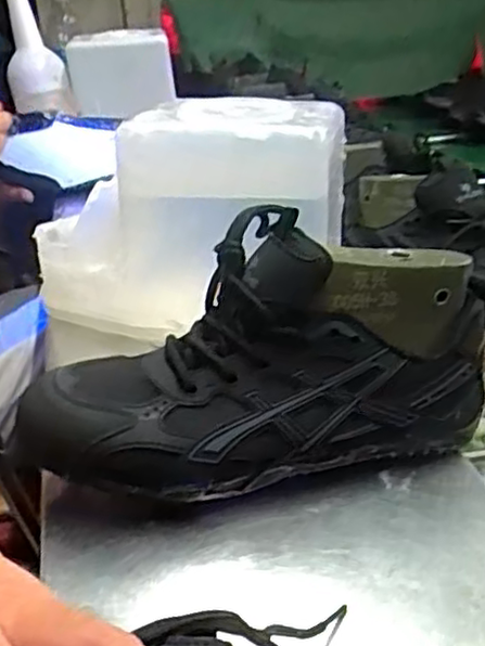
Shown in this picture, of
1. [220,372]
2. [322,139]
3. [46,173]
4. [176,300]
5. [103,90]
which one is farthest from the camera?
[103,90]

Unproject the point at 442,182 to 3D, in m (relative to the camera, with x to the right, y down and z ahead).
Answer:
(0.179, -0.125, 0.657)

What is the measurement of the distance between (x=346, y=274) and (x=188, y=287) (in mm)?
189

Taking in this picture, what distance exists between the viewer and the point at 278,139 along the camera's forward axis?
502 mm

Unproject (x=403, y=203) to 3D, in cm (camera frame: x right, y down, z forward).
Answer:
(15.0, -11.2, 68.7)

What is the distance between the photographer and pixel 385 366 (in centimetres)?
38.8

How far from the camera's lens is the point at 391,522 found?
1.217 ft

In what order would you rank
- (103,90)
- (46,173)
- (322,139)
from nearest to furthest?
(322,139) < (46,173) < (103,90)

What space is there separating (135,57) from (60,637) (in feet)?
3.53

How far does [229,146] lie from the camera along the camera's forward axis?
51.7cm

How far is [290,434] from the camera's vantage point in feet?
1.25

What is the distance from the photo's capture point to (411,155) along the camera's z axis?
78.3 cm

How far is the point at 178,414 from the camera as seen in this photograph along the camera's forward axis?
376 millimetres

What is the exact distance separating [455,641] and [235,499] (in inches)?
5.25

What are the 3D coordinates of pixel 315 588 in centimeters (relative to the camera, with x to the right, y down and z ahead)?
(3.4, 12.4, 33.4)

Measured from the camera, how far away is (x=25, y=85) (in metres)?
1.18

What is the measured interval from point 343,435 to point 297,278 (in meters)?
0.09

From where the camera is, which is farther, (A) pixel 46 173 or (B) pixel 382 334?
(A) pixel 46 173

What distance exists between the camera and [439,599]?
1.063ft

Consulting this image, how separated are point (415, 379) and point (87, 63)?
0.92 meters

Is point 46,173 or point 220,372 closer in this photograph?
point 220,372

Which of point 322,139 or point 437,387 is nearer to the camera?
point 437,387

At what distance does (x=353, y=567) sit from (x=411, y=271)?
158mm
